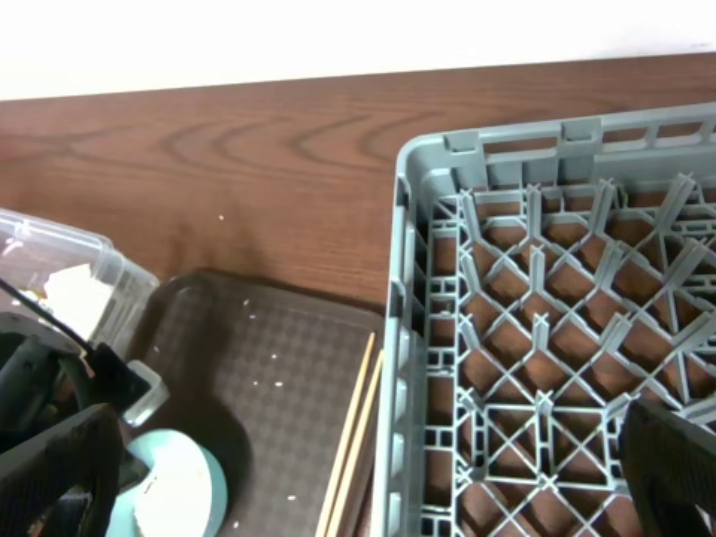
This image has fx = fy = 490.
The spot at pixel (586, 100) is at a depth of 49.2 cm.
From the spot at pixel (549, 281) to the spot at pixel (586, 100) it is 20.8 cm.
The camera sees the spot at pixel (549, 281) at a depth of 42.6 cm.
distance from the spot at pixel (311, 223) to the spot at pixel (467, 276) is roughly 20.4 cm
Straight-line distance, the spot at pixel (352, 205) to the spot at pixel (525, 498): 32.9 cm.
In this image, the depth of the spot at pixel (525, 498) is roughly 36.2 cm.
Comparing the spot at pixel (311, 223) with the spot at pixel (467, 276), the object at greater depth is the spot at pixel (311, 223).
